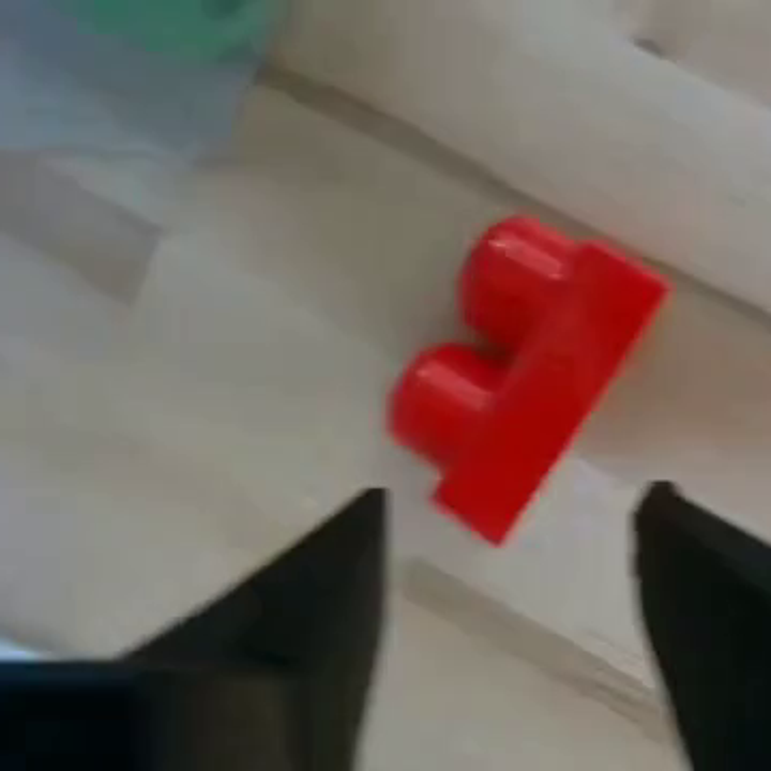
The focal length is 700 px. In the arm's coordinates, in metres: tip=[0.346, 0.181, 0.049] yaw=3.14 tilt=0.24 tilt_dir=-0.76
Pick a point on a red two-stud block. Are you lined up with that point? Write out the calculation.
Red two-stud block: at (523, 375)
Spot straight below the gripper: (516, 474)
Offset right in the image ≈ 0.001 m
Offset up in the image ≈ 0.018 m
Image right, in the arm's axes = (cos(yaw), sin(yaw)) = (cos(3.14), sin(3.14)) = (-1.000, 0.002)
Image up, in the arm's axes = (-sin(yaw), cos(yaw)) = (-0.002, -1.000)
Move = offset right × image right + offset up × image up = 0.001 × (-1.000, 0.002) + 0.018 × (-0.002, -1.000) = (-0.001, -0.018) m
Goal = tip + move = (0.346, 0.181) + (-0.001, -0.018) = (0.345, 0.163) m
Distance to move = √((-0.001)² + (-0.018)²) = 0.018 m
Lined up (within 0.02 m)? 0.018 < 0.02, so yes
